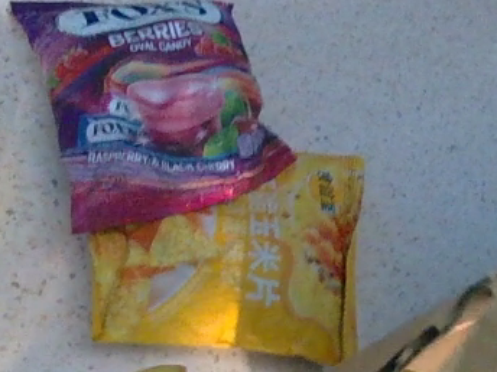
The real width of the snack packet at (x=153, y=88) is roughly 11 centimetres.
